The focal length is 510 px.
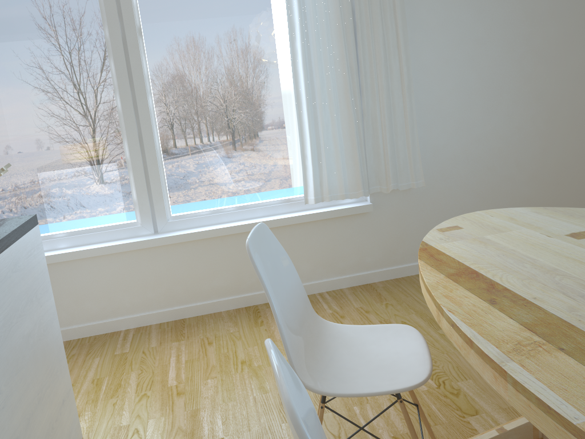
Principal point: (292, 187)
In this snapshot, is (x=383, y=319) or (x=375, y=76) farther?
(x=375, y=76)

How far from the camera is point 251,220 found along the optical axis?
3.15 m

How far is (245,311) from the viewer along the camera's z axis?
10.3 ft

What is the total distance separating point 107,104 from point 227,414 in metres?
1.85

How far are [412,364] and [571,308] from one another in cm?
50

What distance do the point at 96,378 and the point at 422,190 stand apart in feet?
7.30

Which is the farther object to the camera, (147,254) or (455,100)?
(455,100)

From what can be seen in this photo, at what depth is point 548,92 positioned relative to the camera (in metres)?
3.43

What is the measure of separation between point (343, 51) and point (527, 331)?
2218 millimetres

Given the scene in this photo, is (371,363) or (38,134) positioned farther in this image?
(38,134)

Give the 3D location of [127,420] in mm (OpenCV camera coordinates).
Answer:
(-705, 996, 2164)

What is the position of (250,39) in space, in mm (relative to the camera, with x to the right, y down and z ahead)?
(-255, -901, 3069)

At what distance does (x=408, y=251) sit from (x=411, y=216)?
24cm

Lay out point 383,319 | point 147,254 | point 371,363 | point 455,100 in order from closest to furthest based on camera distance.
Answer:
point 371,363 → point 383,319 → point 147,254 → point 455,100

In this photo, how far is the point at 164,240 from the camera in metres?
3.01

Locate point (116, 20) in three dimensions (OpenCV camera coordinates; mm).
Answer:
(-1001, -947, 2873)

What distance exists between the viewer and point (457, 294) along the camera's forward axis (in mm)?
1312

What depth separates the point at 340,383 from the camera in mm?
1442

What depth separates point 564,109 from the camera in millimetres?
3479

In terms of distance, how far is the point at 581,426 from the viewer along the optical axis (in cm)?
78

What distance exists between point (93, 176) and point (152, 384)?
1274mm

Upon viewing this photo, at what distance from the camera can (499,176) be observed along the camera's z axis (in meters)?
3.45

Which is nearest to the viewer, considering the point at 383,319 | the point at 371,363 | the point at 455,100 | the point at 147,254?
the point at 371,363
